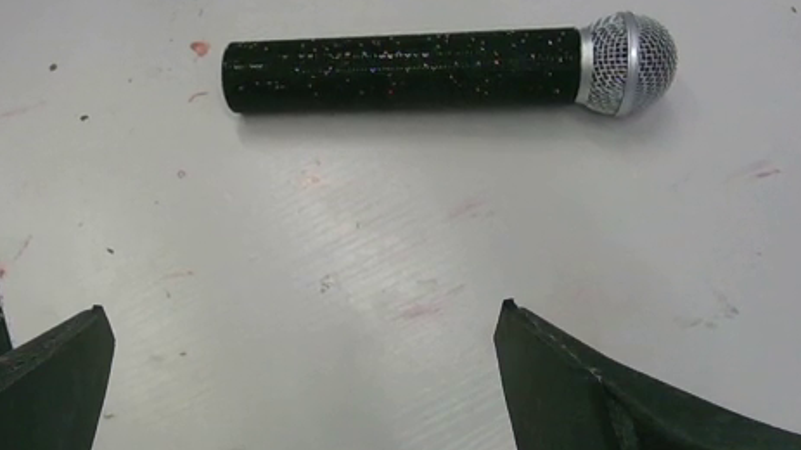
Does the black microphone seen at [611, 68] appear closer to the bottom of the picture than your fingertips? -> No.
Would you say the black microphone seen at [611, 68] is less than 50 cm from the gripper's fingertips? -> Yes.
